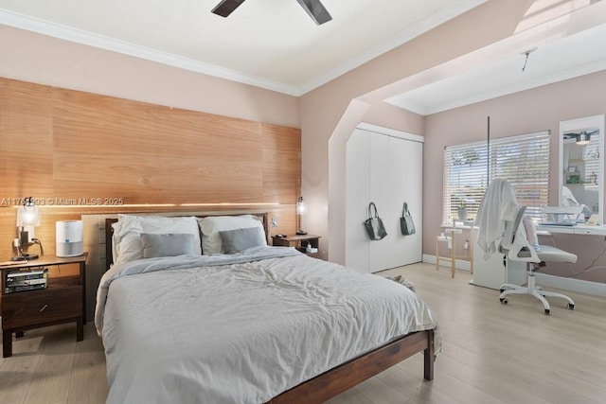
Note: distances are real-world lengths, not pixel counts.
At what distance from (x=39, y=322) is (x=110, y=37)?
2635mm

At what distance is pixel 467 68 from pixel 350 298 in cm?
232

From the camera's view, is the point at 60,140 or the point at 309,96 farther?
the point at 309,96

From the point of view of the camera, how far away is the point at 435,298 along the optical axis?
347cm

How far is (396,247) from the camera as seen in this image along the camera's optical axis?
16.2ft

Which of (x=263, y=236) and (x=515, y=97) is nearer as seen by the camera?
(x=263, y=236)

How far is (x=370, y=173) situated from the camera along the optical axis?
457cm

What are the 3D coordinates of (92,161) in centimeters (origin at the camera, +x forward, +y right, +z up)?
(290, -207, 40)

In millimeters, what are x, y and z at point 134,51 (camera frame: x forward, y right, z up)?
(3094, -1762, 1579)

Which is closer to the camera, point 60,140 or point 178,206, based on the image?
point 60,140

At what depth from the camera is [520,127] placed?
416 cm

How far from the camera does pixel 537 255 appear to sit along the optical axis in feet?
10.2

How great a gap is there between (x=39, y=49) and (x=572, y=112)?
5.89 meters

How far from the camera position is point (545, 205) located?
12.9ft

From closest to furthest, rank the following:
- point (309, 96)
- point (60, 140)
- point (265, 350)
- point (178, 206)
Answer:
point (265, 350), point (60, 140), point (178, 206), point (309, 96)

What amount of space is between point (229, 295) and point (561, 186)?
4333 millimetres

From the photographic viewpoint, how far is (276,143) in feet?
13.5

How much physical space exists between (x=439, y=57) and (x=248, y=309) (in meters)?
2.57

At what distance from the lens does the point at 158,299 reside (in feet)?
5.56

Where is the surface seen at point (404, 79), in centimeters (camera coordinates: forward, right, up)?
(289, 100, 121)

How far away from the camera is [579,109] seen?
3654mm

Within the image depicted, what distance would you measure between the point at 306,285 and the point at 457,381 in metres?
1.16

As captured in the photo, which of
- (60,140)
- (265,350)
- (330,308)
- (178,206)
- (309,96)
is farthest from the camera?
(309,96)
